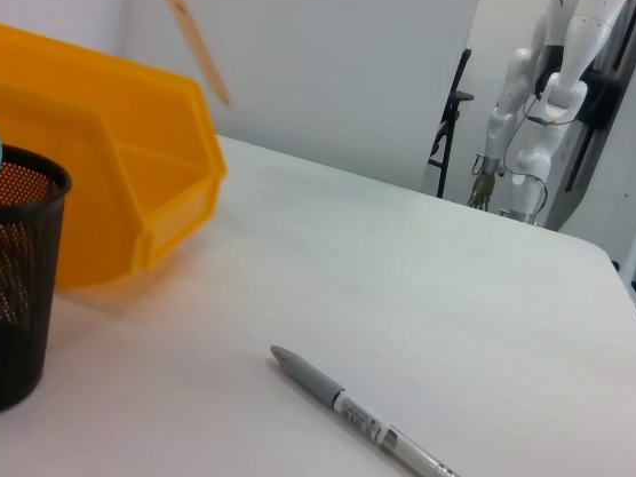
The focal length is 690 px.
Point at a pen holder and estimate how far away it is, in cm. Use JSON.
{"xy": [7, 284], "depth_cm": 29.7}
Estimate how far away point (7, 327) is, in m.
0.305
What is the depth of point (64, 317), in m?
0.404
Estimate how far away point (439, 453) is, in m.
0.370
